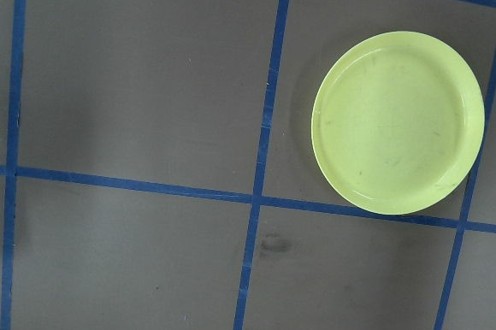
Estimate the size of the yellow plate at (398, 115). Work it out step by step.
True size ≈ 18.5 cm
Edges: (397, 32), (397, 213)
Apparent size = 213 − 32 = 181 px
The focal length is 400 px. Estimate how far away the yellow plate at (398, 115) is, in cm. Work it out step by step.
Depth = focal length × true size ÷ apparent size = 400 × 18.5 ÷ 181 = 40.9 cm
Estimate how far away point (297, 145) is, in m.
0.414
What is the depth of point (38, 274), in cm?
40.9
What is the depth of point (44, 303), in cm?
41.5
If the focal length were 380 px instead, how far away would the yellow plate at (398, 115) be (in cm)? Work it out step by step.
Depth = focal length × true size ÷ apparent size = 380 × 18.5 ÷ 181 = 38.8 cm
